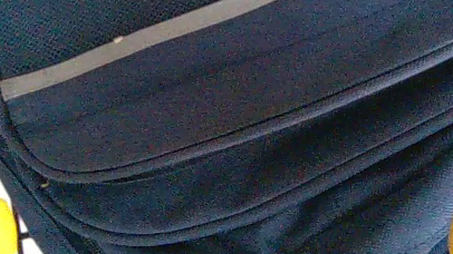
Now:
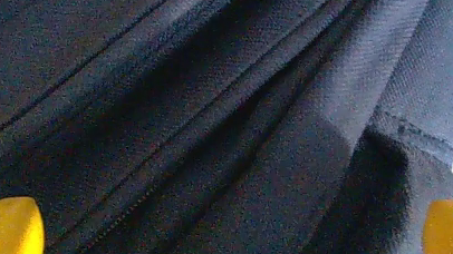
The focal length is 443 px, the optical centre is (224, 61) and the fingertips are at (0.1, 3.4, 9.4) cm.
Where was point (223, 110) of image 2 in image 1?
[403, 144]
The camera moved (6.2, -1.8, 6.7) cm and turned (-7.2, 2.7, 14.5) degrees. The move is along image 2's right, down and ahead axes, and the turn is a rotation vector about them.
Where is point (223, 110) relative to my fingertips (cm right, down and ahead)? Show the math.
In image 1: (403, 144)
Lens distortion: small
Corrected for the turn = (403, 144) rotated by (7.2, -2.7, -14.5) degrees = (386, 44)
Parallax in x = 386 - 223 = 163 px
Pixels from centre = 386 - 224 = 162 px
Depth = (focal length * move right - pixels from centre * move ahead) / parallax = (443 * 6.2 - 162 * 6.7) / 163 = (2746.6 - 1085.4) / 163 = 1661.2 / 163 = 10.2 cm
Right of the camera = (x - centre x) * depth / focal length = (223 - 224) * 10.2 / 443 = 0.0 cm
Down from the camera = (y - centre y) * depth / focal length = (110 - 61) * 10.2 / 443 = 1.1 cm
From the fingertips = (right, down, depth) - fingertips = (0.0, 1.1, 10.2) - (0.1, 3.4, 9.4) = (-0.1, -2.3, 0.8) cm
Between the fingers? no
